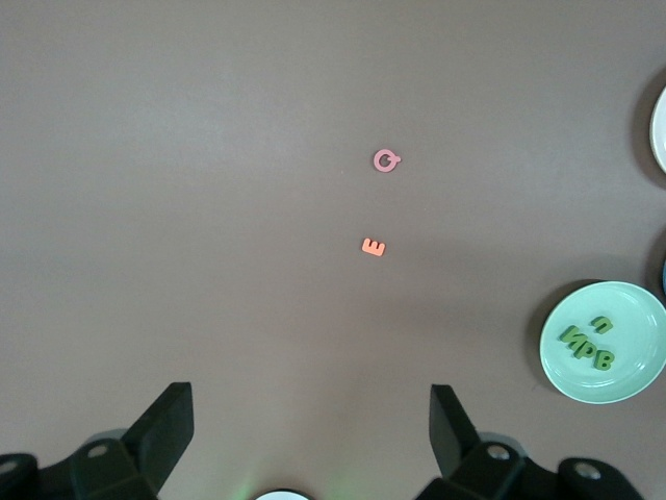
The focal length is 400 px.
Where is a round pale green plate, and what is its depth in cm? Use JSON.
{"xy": [637, 335], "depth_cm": 63.0}
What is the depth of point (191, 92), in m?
0.590
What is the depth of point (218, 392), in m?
0.671
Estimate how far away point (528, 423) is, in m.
0.668
